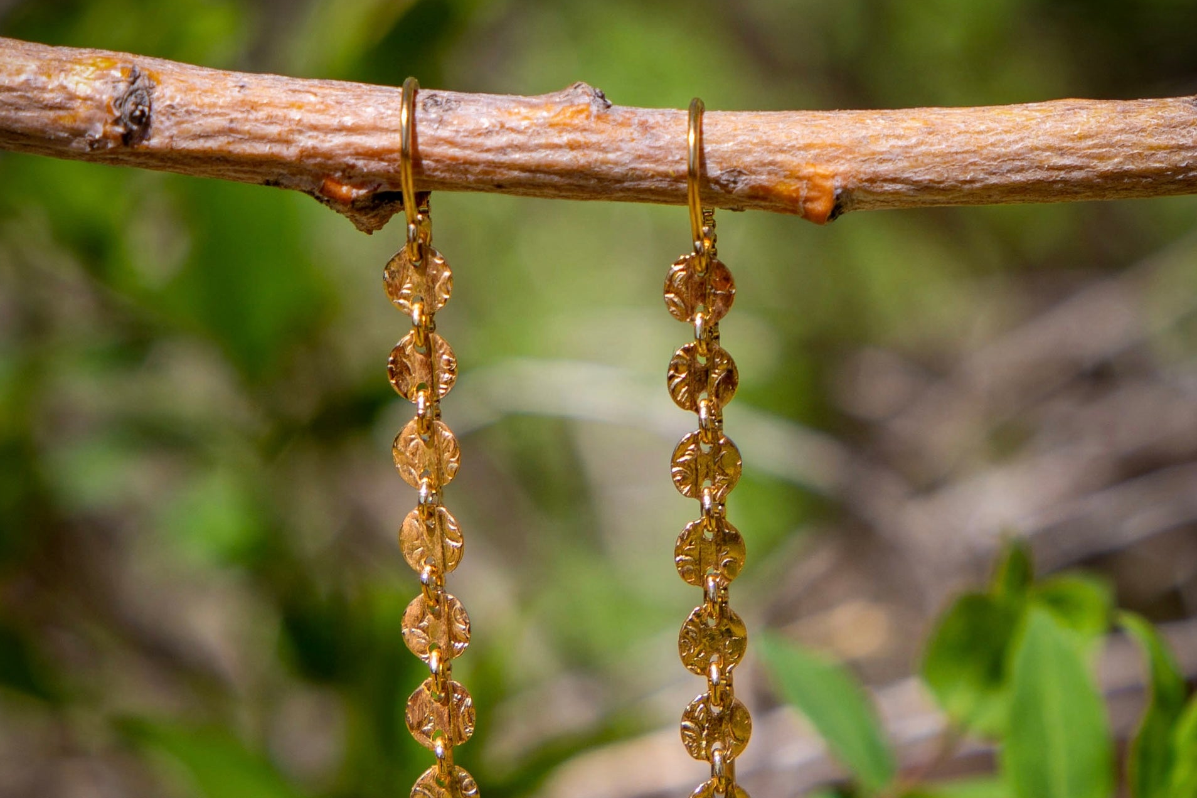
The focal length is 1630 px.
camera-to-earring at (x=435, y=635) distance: 4.9 inches
